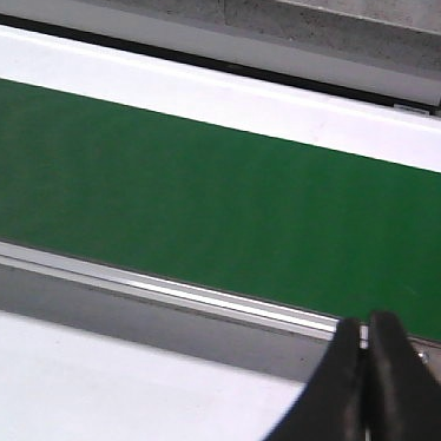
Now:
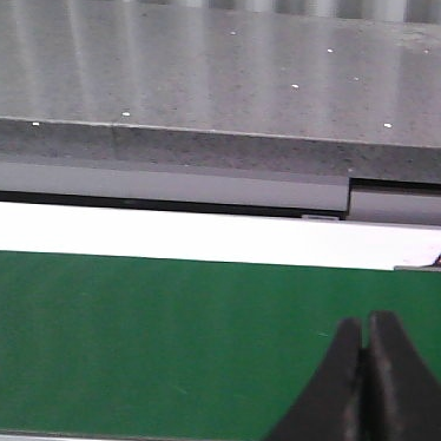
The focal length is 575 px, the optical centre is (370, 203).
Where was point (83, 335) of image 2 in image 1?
[202, 200]
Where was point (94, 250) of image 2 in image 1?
[200, 111]
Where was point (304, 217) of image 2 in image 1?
[396, 107]
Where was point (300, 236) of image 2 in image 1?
[390, 126]
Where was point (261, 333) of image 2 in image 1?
[357, 223]
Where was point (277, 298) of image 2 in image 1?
[373, 193]
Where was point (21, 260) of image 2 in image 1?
[146, 119]
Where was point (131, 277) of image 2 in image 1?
[242, 151]
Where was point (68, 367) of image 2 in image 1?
[192, 227]
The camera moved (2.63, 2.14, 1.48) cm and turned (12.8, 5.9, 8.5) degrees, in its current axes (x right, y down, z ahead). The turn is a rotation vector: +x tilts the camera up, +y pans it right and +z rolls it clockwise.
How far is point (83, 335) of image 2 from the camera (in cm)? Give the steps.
Same point in image 1: (202, 200)
Lens distortion: small
Corrected for the turn = (202, 200) rotated by (-12.8, -5.9, -8.5) degrees = (141, 364)
Shift in x = 141 - 83 = 58 px
Pixels from centre = 141 - 370 = -229 px
Depth = (focal length * move right - pixels from centre * move ahead) / shift = (575 * 2.63 - (-229) * 1.48) / 58 = (1512.25 - (-338.92)) / 58 = 1851.17 / 58 = 31.9 cm
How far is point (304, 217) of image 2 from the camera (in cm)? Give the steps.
Same point in image 1: (396, 107)
Lens distortion: small
Corrected for the turn = (396, 107) rotated by (-12.8, -5.9, -8.5) degrees = (332, 238)
Shift in x = 332 - 304 = 28 px
Pixels from centre = 332 - 370 = -38 px
Depth = (focal length * move right - pixels from centre * move ahead) / shift = (575 * 2.63 - (-38) * 1.48) / 28 = (1512.25 - (-56.24)) / 28 = 1568.49 / 28 = 56.0 cm
